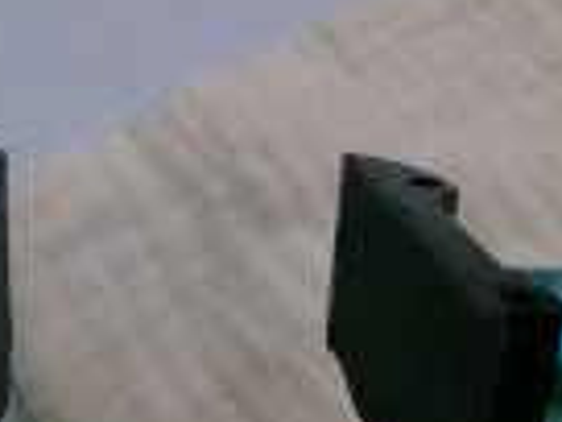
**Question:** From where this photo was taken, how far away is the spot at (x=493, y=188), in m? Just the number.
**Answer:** 0.183

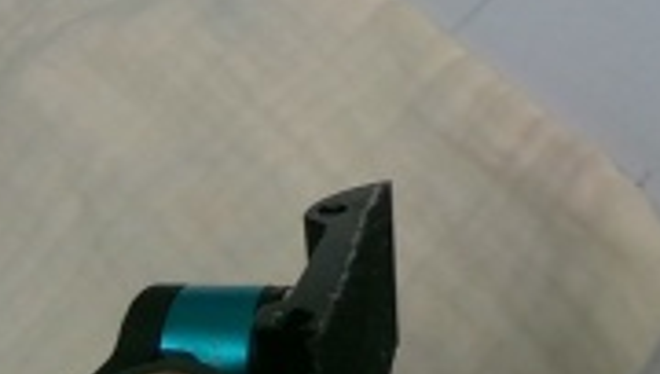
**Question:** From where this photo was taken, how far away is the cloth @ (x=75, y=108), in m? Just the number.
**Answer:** 0.199

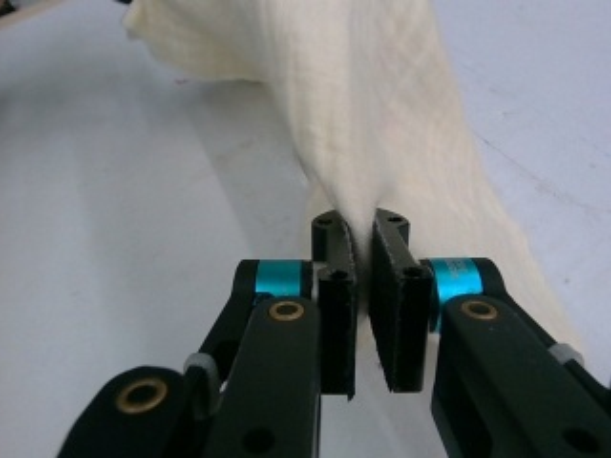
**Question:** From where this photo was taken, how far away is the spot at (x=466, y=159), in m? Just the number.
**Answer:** 0.203

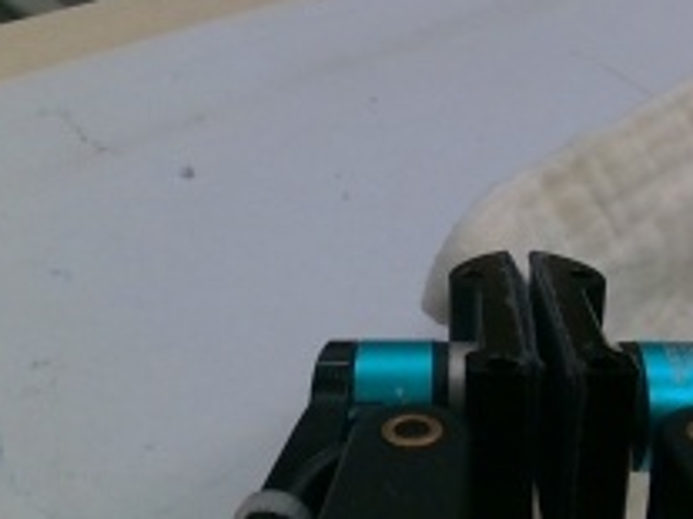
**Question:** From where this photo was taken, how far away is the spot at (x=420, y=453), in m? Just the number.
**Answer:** 0.068

